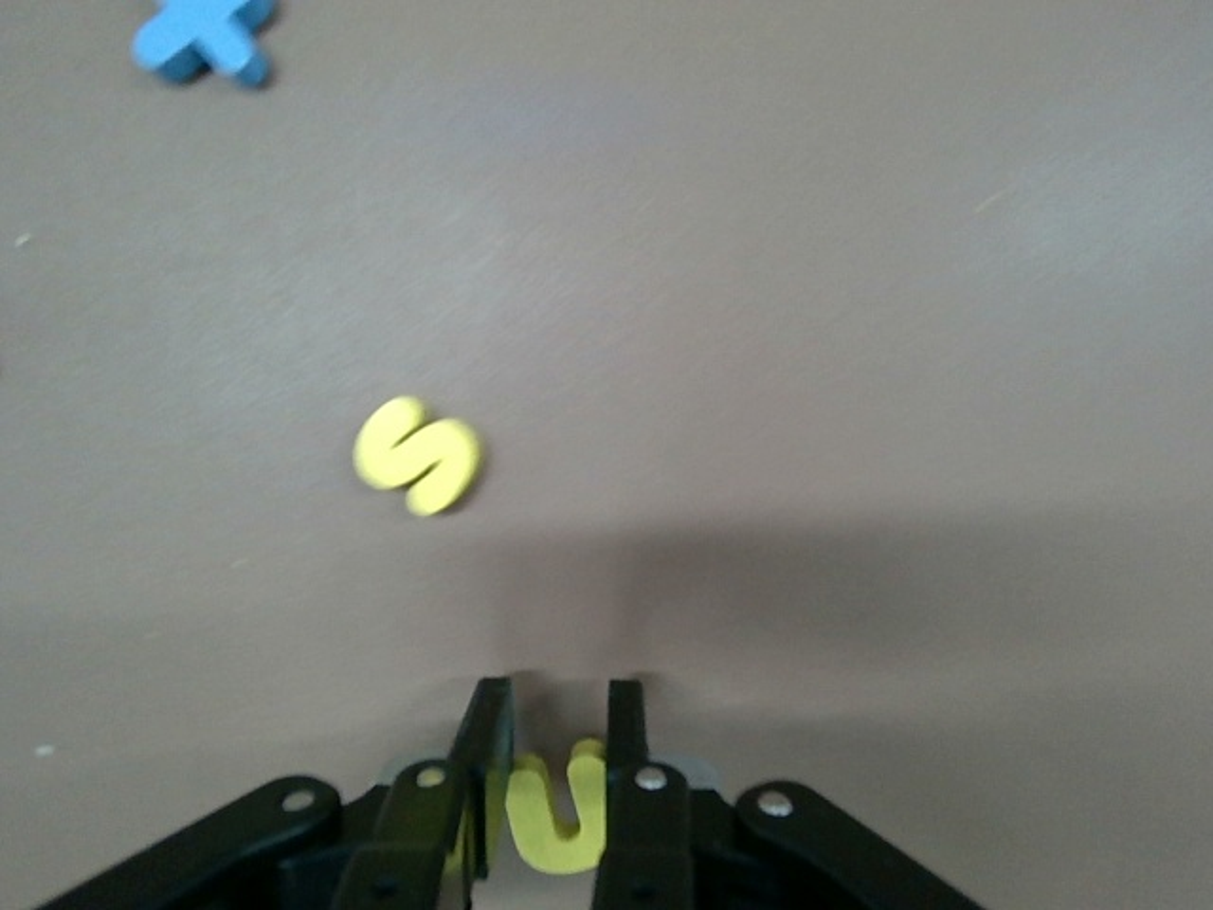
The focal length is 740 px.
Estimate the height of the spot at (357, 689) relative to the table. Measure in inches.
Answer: 0.0 inches
